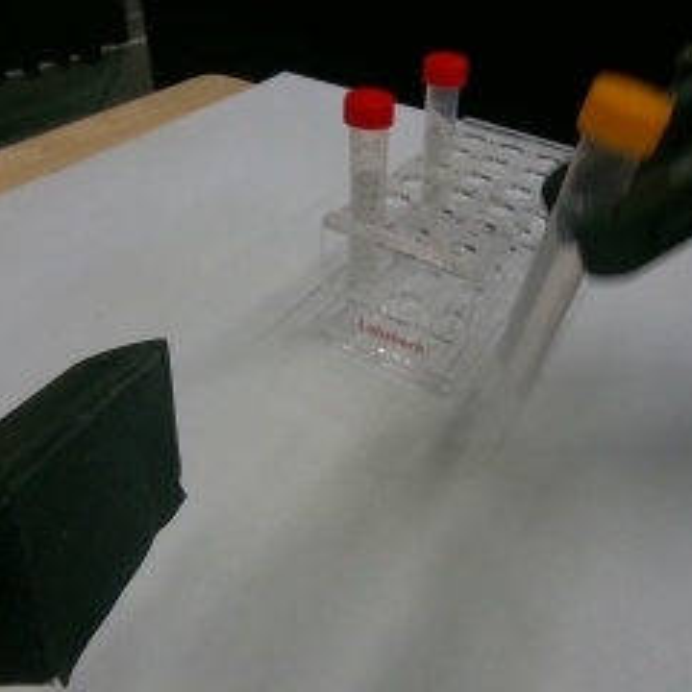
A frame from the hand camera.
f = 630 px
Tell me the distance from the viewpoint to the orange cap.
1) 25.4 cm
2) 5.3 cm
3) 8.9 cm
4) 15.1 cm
4
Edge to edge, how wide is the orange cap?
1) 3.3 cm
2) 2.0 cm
2
